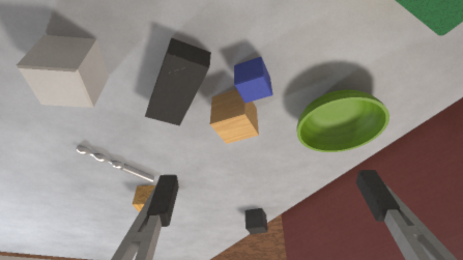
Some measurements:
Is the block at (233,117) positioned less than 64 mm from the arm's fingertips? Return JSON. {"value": false}
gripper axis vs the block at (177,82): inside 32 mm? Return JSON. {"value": false}
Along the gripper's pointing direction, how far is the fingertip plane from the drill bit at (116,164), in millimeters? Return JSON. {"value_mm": 172}
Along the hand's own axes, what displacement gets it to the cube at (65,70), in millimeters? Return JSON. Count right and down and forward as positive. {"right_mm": -122, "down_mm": -8, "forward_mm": 87}
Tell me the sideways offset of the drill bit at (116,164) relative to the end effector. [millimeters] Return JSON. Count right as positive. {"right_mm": -155}
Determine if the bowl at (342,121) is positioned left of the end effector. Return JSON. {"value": false}
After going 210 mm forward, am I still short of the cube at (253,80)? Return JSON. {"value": false}
